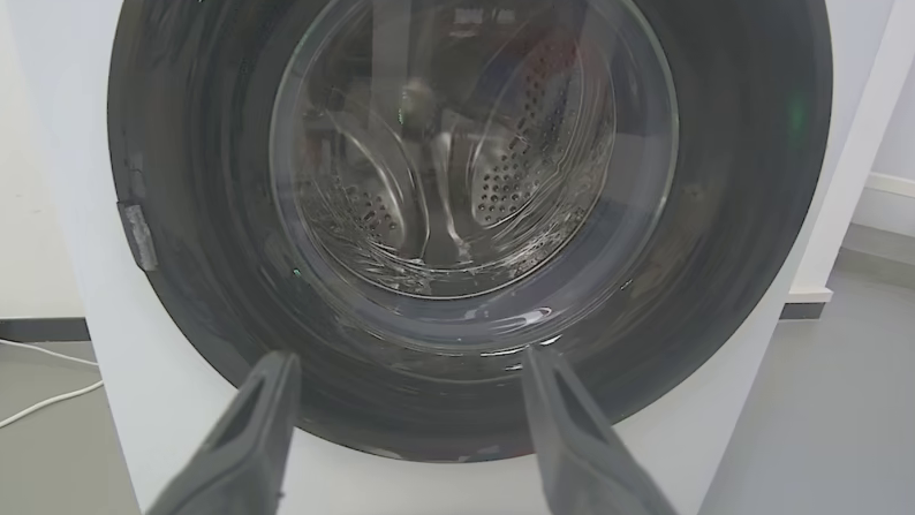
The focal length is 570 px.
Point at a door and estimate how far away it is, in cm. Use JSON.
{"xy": [406, 362], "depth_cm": 48.5}
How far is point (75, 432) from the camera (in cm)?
86.9
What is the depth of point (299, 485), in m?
0.552
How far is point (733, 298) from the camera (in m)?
0.449
